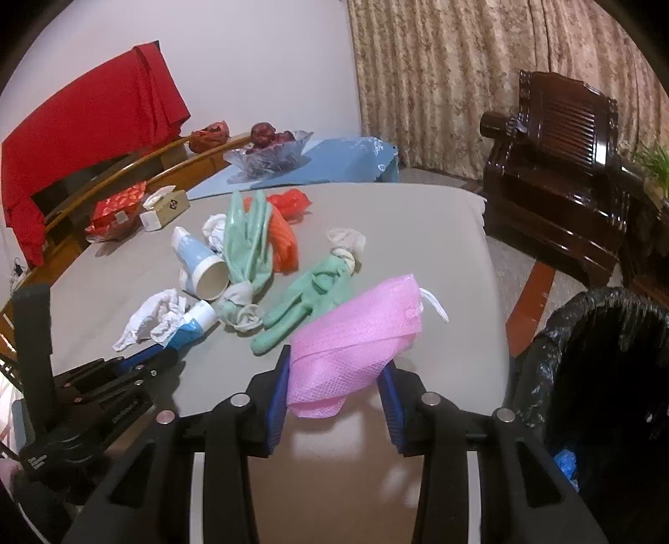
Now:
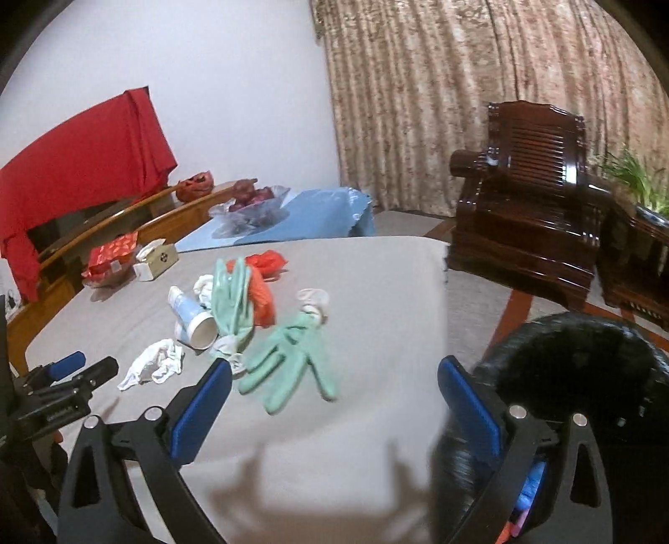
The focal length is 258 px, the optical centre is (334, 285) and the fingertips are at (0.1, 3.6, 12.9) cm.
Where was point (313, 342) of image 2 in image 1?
[345, 292]
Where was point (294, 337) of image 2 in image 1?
[323, 286]
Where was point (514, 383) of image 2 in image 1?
[567, 358]
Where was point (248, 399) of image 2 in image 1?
[264, 359]
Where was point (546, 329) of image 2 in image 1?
[602, 302]
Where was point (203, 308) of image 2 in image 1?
[213, 251]
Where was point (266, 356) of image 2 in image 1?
[288, 308]
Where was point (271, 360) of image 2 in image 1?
[294, 313]
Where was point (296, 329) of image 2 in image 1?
[325, 275]
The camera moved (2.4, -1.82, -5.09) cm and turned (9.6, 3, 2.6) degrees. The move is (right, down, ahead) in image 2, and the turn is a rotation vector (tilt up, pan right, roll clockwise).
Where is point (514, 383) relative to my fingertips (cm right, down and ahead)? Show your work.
Match in image 1: (567, 358)
Lens distortion: too large to triangulate
Depth by eye ≈ 20.7 cm
Right of the camera ≈ 18.8 cm
Down from the camera ≈ 10.3 cm
From the fingertips = (right, down, depth) - fingertips = (18.8, 10.3, 20.7) - (0.1, 3.6, 12.9) = (18.7, 6.7, 7.8) cm
Between the fingers? no
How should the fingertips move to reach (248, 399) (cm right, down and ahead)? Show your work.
Match in image 1: (264, 359)
Lens distortion: too large to triangulate
Depth by eye ≈ 24.1 cm
Right of the camera ≈ -9.1 cm
Down from the camera ≈ 11.9 cm
From the fingertips = (right, down, depth) - fingertips = (-9.1, 11.9, 24.1) - (0.1, 3.6, 12.9) = (-9.2, 8.3, 11.2) cm
Between the fingers? no
